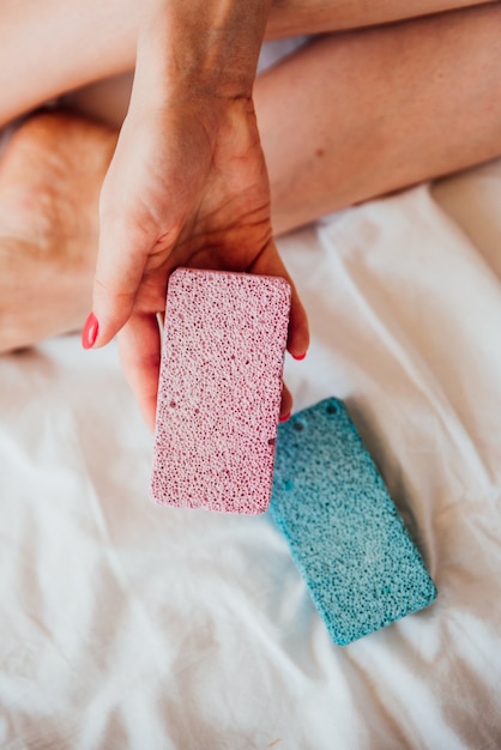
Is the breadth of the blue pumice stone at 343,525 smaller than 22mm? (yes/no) no
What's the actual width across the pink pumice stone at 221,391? ~47mm
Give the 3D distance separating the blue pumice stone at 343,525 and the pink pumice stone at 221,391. ~81mm
